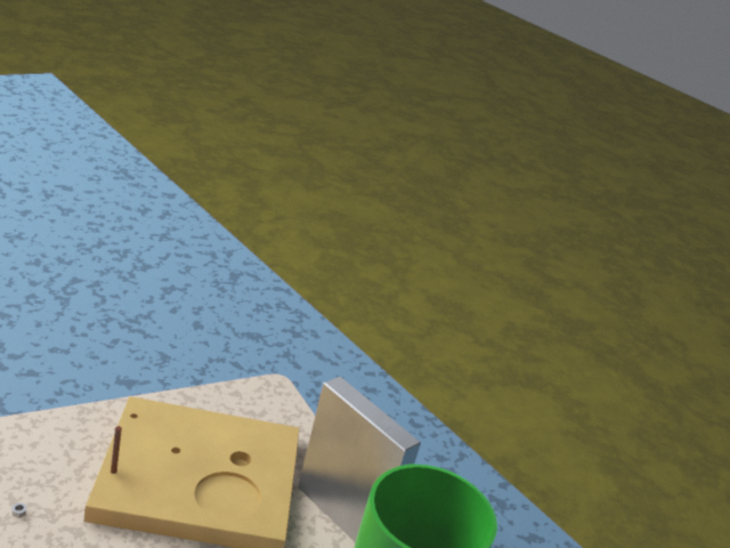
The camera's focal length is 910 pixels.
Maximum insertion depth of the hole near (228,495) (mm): 4 millimetres
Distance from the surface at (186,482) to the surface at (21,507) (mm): 119 millimetres
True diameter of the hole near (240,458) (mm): 18 millimetres
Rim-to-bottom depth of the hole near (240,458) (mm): 9 millimetres
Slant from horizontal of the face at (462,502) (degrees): 90°
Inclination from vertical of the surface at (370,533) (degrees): 0°
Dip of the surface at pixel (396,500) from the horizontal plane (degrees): 90°
